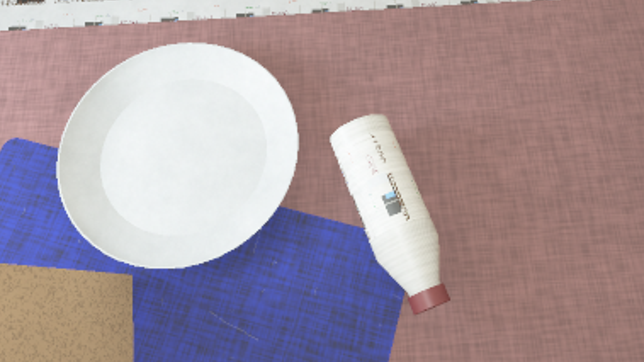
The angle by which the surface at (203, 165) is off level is 0°.
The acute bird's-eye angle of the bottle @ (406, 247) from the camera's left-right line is 70°.
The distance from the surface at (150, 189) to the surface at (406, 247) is 226 mm.
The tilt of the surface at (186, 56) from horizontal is 30°.
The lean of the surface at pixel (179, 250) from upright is 62°.
